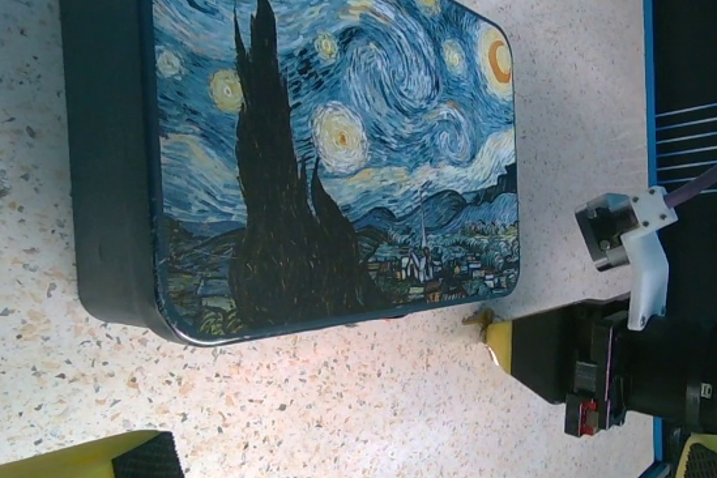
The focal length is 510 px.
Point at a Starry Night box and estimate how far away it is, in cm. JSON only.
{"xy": [294, 152], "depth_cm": 15.4}
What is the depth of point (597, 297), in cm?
51.6
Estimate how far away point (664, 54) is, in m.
0.70
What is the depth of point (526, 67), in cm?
41.4
